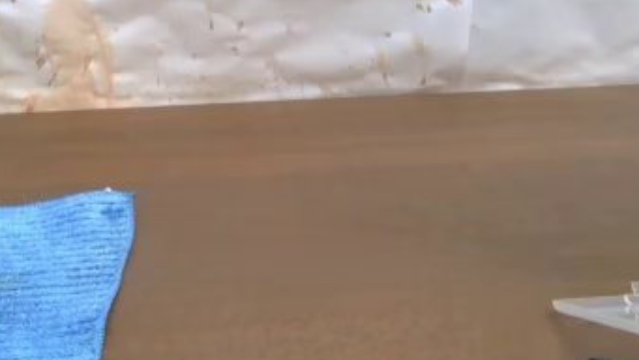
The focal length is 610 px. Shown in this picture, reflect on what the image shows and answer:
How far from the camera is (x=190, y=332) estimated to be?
0.34 meters

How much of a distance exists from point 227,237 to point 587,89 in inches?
17.54

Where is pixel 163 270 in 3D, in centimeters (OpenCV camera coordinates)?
(-10.0, 5.8, 38.3)

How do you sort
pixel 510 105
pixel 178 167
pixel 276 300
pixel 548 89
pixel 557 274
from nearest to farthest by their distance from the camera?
pixel 276 300 → pixel 557 274 → pixel 178 167 → pixel 510 105 → pixel 548 89

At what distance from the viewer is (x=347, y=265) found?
0.40 metres

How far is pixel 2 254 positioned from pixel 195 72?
0.28 metres

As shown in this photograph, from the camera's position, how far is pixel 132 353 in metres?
0.32

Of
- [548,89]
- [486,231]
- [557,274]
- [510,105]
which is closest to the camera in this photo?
[557,274]

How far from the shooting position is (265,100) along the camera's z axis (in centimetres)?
61.9

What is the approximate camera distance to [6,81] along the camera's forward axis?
22.50 inches

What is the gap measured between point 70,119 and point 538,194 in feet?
1.39

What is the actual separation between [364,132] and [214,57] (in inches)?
6.60

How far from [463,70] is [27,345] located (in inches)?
19.47

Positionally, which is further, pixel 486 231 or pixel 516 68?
pixel 516 68

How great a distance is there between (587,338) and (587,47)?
15.92 inches

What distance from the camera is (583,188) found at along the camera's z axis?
0.49 meters

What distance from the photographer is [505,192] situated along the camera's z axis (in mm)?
482

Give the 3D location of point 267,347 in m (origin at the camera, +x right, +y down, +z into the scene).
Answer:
(-0.029, 0.092, 0.332)

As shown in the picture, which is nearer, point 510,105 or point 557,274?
point 557,274

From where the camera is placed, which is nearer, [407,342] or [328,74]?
[407,342]

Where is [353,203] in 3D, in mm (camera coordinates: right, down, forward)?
(24, 18, 461)

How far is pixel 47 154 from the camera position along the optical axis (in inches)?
20.09

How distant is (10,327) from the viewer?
331 mm
